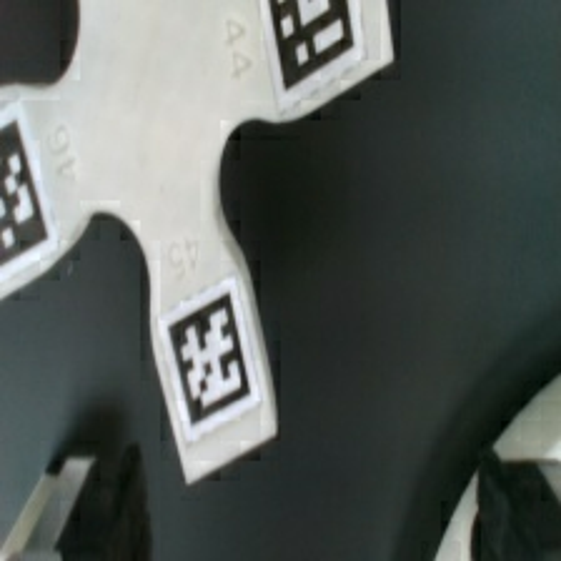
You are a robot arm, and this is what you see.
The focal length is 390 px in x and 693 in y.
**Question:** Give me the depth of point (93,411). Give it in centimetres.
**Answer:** Around 16.3 centimetres.

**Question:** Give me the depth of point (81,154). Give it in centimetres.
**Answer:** Around 10.7 centimetres.

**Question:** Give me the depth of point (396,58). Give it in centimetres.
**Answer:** Around 14.4 centimetres.

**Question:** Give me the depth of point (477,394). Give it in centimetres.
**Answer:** Around 16.6 centimetres.

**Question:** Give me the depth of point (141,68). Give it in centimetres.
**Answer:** Around 10.4 centimetres.

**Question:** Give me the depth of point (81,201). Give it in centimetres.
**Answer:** Around 10.9 centimetres.

